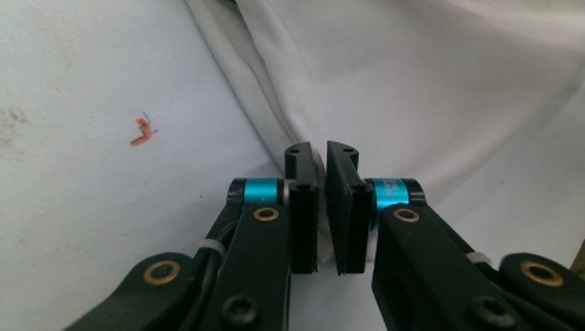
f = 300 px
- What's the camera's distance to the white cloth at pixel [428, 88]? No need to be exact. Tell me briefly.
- In this image, the depth of the white cloth at pixel [428, 88] is roughly 16 centimeters.
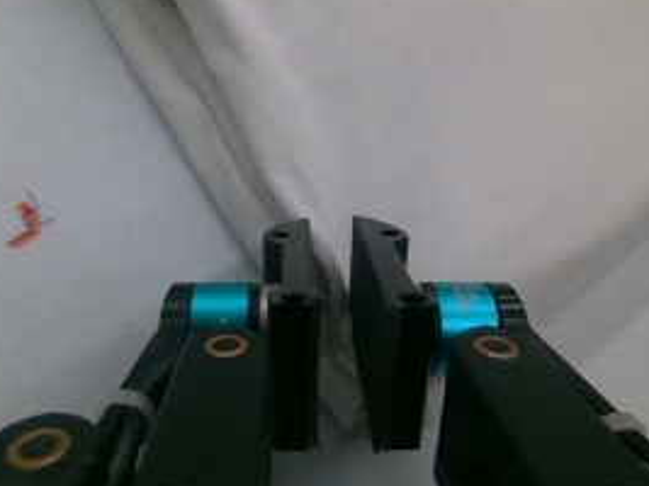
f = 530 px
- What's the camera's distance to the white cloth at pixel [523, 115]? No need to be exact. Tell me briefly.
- In this image, the depth of the white cloth at pixel [523, 115] is roughly 16 centimeters.
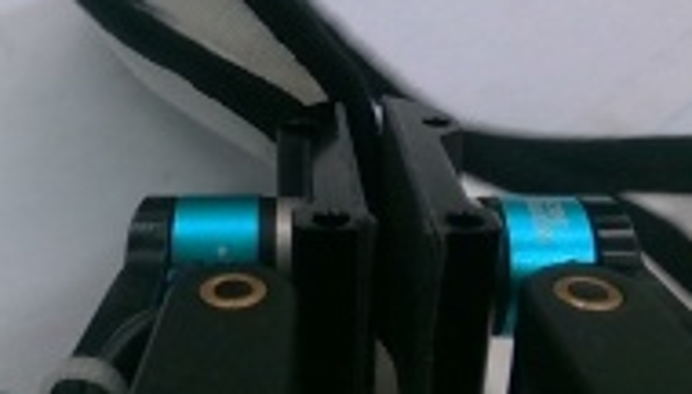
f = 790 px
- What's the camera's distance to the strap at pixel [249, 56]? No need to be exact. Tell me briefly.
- In this image, the depth of the strap at pixel [249, 56] is roughly 12 centimeters.
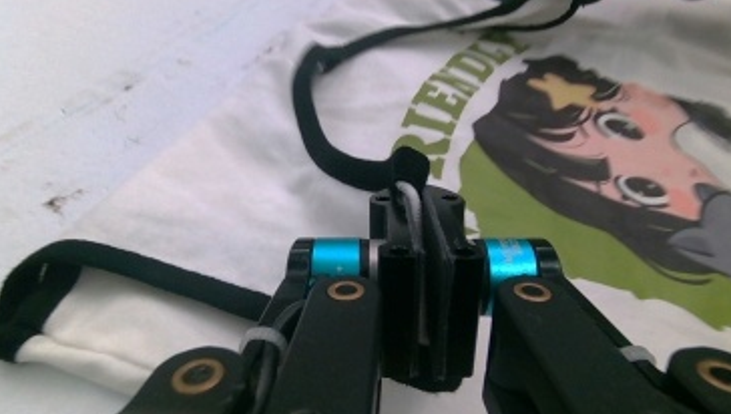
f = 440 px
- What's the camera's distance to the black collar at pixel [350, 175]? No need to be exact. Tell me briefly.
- In this image, the depth of the black collar at pixel [350, 175] is roughly 18 centimeters.
